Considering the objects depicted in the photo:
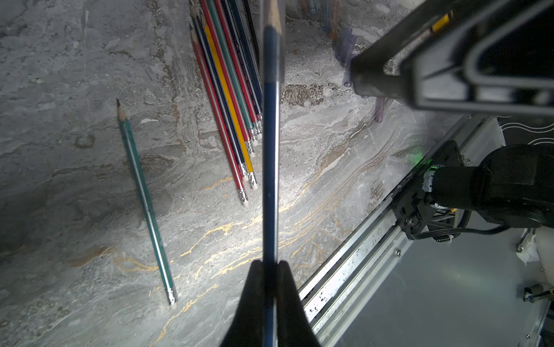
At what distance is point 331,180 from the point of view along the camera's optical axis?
26.2 cm

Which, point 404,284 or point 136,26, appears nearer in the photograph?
point 136,26

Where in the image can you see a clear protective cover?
(271, 45)

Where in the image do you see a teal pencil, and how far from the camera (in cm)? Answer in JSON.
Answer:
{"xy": [143, 198], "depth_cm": 17.5}

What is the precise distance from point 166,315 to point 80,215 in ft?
0.375

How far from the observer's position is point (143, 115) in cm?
18.3

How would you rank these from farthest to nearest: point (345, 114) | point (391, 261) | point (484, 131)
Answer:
1. point (484, 131)
2. point (391, 261)
3. point (345, 114)

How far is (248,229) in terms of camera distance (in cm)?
21.6

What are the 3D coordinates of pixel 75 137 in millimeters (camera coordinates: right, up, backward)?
(-167, 21, -163)

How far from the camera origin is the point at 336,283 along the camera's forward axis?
0.259 meters

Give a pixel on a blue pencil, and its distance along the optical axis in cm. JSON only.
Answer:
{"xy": [270, 168], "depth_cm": 9.0}

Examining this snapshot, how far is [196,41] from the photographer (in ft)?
0.665

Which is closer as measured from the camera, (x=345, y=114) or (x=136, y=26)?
(x=136, y=26)

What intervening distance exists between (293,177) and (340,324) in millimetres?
194

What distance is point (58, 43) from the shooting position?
16.1 centimetres

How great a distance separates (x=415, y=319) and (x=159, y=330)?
37.1 cm

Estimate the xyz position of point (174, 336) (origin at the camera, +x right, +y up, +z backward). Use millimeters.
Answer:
(-94, -155, -185)

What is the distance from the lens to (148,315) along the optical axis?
0.178m

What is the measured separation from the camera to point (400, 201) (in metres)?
0.302

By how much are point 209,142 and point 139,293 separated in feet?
0.479
